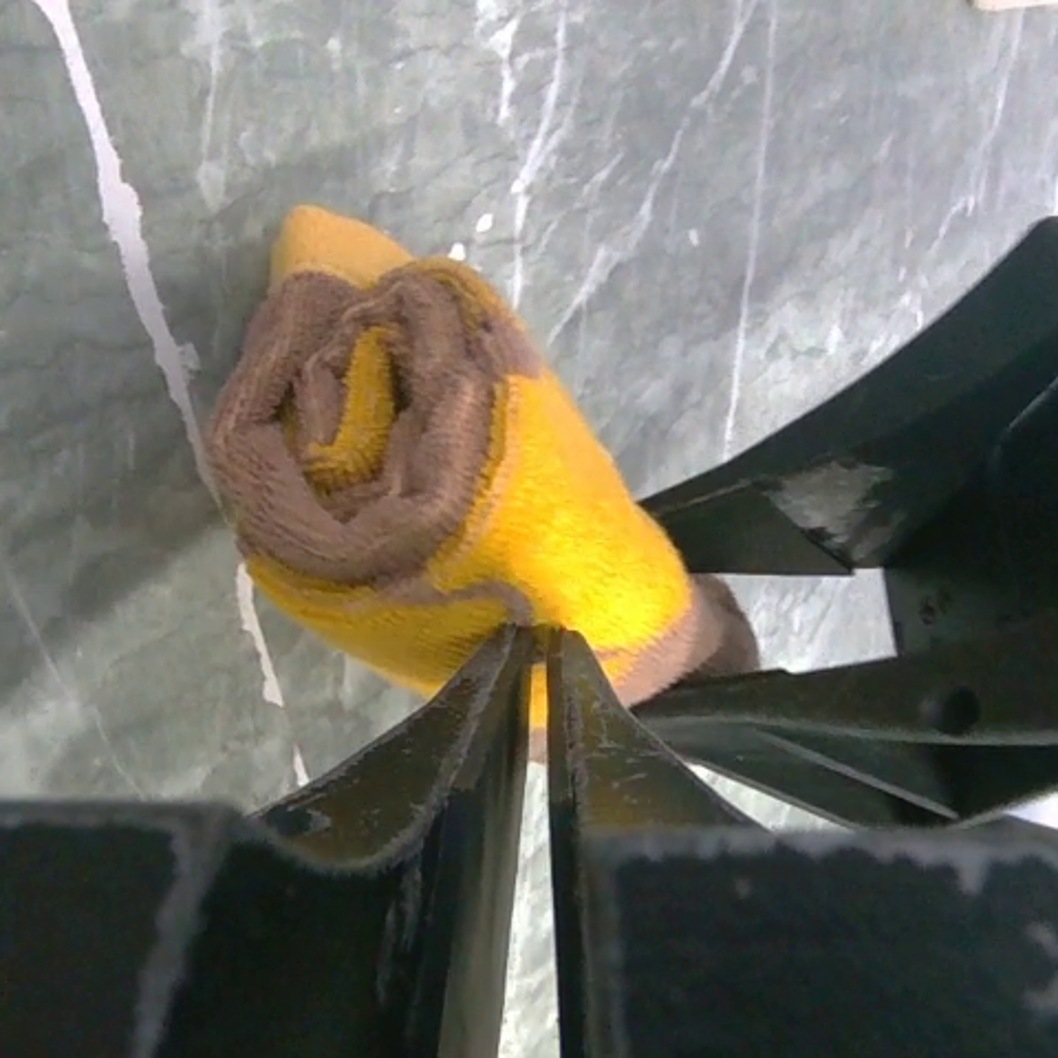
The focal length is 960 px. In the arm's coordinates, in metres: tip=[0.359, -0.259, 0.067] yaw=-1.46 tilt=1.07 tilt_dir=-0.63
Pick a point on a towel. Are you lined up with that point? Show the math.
Towel: at (437, 519)
Going straight down, the gripper lands at: (305, 586)
Error right in the image ≈ -0.021 m (as if seen from straight overhead; perspective puts the point's pixel right of the landing spot)
Error up in the image ≈ 0.023 m
Image right, in the arm's axes = (cos(yaw), sin(yaw)) = (cos(-1.46), sin(-1.46)) = (0.111, -0.994)
Image up, in the arm's axes = (-sin(yaw), cos(yaw)) = (0.994, 0.111)
Move = error right × image right + error up × image up = -0.021 × (0.111, -0.994) + 0.023 × (0.994, 0.111) = (0.021, 0.023) m
New position = tip + move = (0.359, -0.259) + (0.021, 0.023) = (0.380, -0.236) m
Distance to move = √(0.021² + 0.023²) = 0.031 m
Lined up (within 0.02 m)? 0.031 ≥ 0.02, so no
